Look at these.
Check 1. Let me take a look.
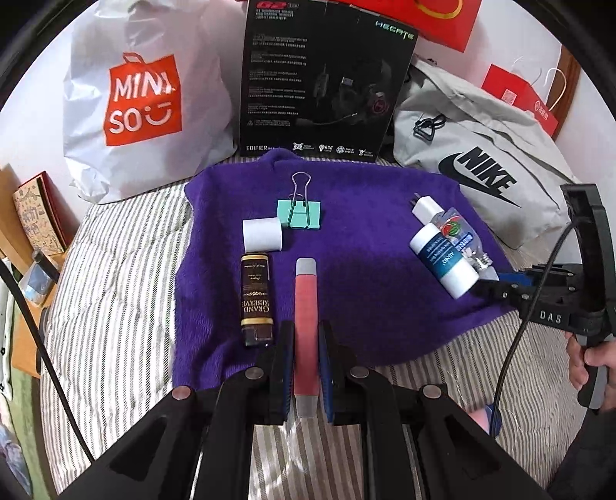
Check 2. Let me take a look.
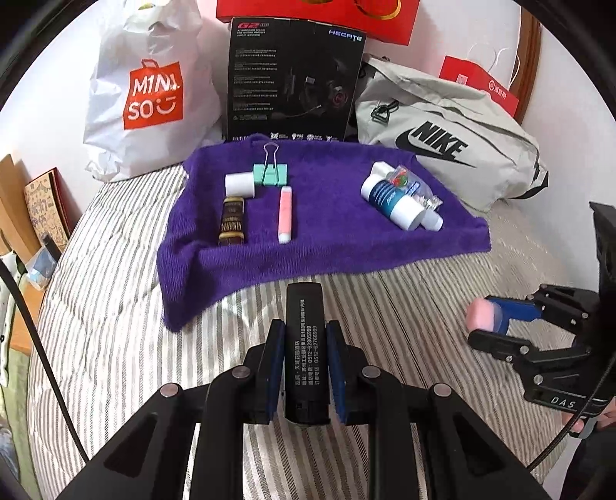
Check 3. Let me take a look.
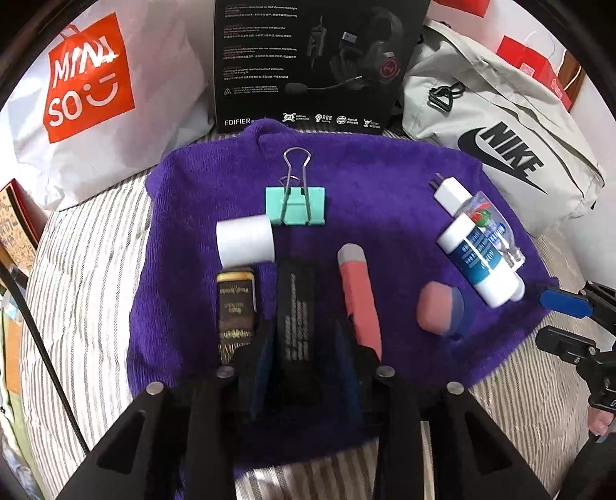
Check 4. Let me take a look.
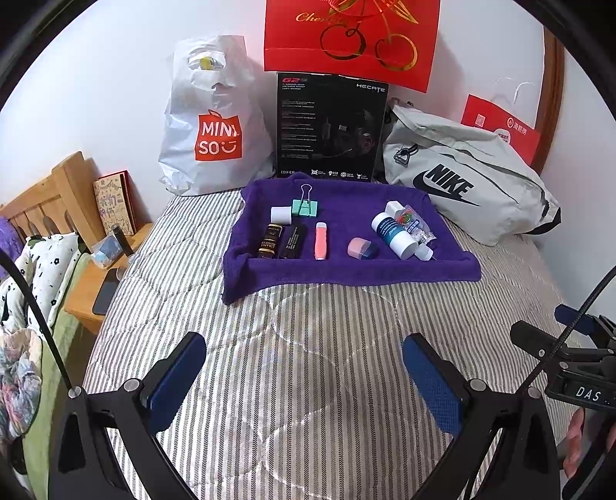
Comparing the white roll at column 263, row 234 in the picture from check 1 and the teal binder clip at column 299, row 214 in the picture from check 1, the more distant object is the teal binder clip.
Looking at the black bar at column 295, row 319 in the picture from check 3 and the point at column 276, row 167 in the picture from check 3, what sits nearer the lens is the black bar at column 295, row 319 in the picture from check 3.
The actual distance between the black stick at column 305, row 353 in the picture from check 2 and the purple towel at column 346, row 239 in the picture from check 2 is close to 10.2 cm.
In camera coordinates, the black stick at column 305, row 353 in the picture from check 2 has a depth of 10.8 cm.
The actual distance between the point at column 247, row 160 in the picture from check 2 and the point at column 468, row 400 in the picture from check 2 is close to 36.1 cm.
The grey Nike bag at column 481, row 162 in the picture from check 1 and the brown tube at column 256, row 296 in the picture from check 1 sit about 34.4 cm from each other.
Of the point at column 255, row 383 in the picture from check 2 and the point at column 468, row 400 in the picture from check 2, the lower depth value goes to the point at column 255, row 383 in the picture from check 2.
